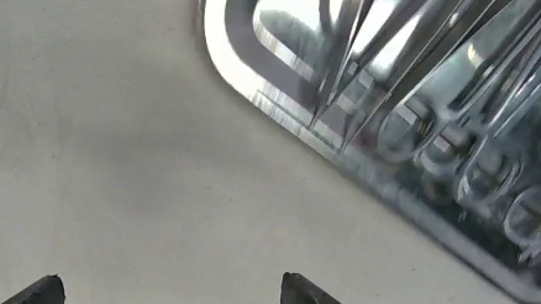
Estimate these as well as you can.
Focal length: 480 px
To get my fingers lined up with the cloth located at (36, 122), which way and how far do I move sideways? Measure in cm. Answer in JSON. Count right as positive. -> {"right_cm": -5.6}
Tell me whether the jaws would still fall short of the cloth once pushed 10 centimetres along their axis. Answer in JSON. -> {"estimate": false}
